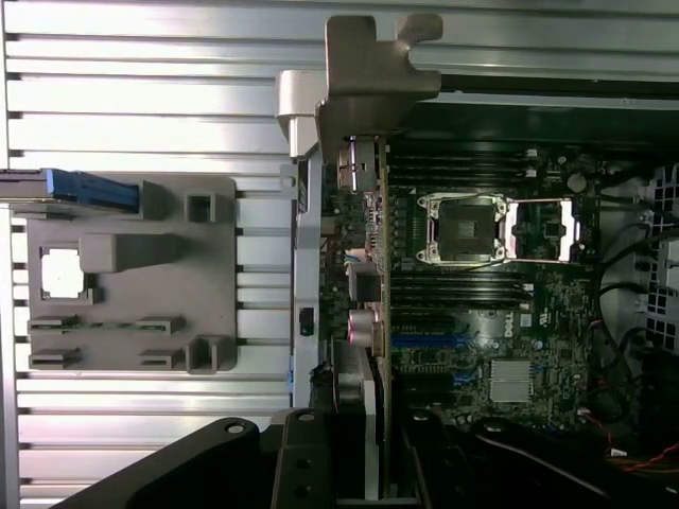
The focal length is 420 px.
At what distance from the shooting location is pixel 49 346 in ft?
1.45

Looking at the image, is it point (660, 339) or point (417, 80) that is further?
point (660, 339)

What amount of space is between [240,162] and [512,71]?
308mm

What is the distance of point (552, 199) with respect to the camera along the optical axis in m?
0.39

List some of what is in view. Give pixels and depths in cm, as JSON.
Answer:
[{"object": "white Dell logo", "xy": [509, 319], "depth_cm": 43.9}, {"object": "motherboard", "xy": [455, 366], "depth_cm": 44.0}]

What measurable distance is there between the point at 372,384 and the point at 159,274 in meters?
0.38

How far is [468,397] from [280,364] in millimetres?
204

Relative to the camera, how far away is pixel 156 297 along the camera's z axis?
1.460ft

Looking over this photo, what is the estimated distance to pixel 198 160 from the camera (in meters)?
0.44

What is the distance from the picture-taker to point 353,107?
0.348ft

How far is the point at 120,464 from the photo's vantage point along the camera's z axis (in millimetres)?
460

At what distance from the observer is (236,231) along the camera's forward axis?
0.45m

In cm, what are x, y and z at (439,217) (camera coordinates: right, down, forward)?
(10.4, -4.3, 42.9)

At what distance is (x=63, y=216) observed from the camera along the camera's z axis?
430mm

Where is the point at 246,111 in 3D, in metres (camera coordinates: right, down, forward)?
(-0.097, -0.156, 0.442)

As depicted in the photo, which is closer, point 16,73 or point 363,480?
point 363,480

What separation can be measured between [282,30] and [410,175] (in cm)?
20.6

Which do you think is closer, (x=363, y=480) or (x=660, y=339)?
(x=363, y=480)
